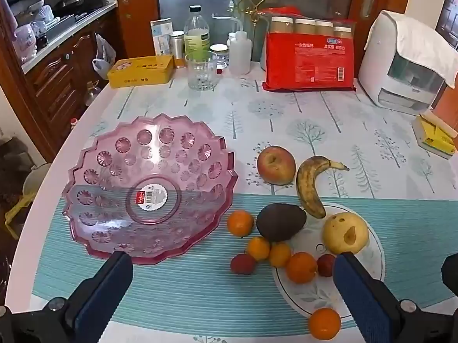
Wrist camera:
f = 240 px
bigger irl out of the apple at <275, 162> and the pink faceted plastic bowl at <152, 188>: the pink faceted plastic bowl
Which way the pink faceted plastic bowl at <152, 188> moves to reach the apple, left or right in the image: right.
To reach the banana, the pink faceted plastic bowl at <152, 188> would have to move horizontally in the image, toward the right.
